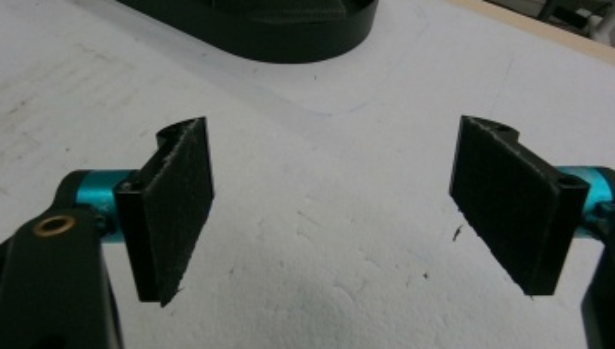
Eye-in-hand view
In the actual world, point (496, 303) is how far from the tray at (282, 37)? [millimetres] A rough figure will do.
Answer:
Just about 189 millimetres.
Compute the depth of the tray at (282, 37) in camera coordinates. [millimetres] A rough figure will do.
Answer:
Depth: 238 millimetres.
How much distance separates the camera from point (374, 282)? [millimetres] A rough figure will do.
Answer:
I'd estimate 166 millimetres.
